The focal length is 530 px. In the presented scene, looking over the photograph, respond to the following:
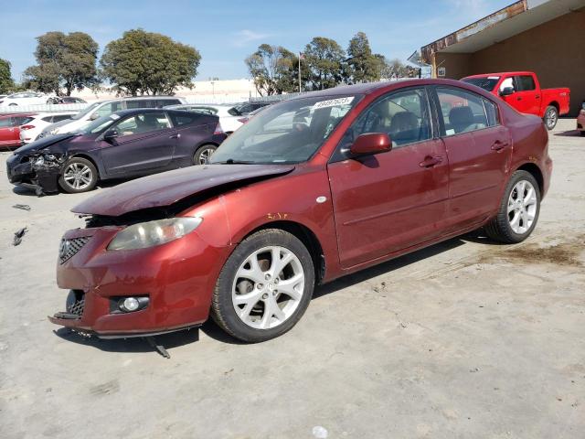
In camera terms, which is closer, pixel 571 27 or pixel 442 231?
pixel 442 231

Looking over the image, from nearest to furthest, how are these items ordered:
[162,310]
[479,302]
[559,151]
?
[162,310] < [479,302] < [559,151]

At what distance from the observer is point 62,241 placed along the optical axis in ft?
11.7

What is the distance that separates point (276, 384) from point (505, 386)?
46.7 inches

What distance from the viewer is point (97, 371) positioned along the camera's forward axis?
3146 millimetres

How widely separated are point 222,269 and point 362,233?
3.70 ft

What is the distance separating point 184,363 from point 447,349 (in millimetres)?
1564

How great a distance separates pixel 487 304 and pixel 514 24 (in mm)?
23602

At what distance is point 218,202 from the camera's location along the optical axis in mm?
3162

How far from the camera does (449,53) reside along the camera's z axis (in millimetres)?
27219

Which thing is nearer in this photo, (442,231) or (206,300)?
(206,300)

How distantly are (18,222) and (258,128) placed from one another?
477cm

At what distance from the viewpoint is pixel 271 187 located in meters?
3.37

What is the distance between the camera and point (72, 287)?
3.25m

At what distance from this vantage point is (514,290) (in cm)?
395

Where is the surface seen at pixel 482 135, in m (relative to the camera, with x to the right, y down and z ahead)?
(1.65, -0.73, 4.61)

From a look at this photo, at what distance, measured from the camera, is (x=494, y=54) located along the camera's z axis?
27.2 meters

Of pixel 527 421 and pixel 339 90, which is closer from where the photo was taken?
pixel 527 421

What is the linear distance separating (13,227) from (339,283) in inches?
203

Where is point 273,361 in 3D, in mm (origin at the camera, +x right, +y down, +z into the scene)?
(-111, 838, 3119)

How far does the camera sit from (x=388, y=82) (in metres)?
4.27

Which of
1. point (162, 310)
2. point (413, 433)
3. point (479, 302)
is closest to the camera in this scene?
point (413, 433)

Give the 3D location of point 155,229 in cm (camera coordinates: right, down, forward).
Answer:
(-79, 6, 307)
